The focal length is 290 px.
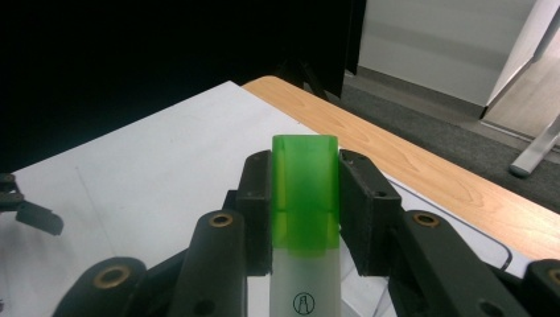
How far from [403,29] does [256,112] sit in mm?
1463

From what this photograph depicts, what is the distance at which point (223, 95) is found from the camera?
1.723ft

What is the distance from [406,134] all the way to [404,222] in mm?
1528

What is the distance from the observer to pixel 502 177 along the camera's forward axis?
1.203m

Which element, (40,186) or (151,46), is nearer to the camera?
(40,186)

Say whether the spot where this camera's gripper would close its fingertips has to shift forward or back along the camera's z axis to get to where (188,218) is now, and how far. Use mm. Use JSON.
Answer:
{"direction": "forward", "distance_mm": 214}

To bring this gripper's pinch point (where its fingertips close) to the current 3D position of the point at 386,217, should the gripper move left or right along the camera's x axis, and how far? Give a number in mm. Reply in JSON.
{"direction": "right", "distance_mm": 18}

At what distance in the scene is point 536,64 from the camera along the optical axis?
6.192 feet

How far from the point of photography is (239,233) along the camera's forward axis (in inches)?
2.52

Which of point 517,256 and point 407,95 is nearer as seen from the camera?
point 517,256

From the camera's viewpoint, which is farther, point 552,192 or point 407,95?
point 407,95

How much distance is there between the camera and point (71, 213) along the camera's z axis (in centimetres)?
34.1

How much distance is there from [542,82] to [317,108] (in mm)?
1964

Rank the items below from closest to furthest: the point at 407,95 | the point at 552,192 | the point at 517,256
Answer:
the point at 517,256 → the point at 552,192 → the point at 407,95

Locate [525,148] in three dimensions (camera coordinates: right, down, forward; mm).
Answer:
(1142, -49, 1319)

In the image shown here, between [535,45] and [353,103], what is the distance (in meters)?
1.158

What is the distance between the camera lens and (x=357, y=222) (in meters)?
0.078

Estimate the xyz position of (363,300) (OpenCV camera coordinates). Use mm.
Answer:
(73, 122, 246)

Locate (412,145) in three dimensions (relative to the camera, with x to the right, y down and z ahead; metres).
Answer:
(0.200, -0.020, 0.426)

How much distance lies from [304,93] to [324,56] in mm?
1062

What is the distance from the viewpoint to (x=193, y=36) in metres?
0.970

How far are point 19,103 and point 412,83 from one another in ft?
5.748

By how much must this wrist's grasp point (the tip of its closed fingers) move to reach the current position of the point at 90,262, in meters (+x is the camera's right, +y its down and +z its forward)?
(-0.203, 0.098, 0.181)

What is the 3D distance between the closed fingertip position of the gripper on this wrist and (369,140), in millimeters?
356

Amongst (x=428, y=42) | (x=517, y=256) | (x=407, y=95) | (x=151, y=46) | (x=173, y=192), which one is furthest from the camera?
(x=407, y=95)

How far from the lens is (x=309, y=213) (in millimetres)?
86

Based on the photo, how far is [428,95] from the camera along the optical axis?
1634mm
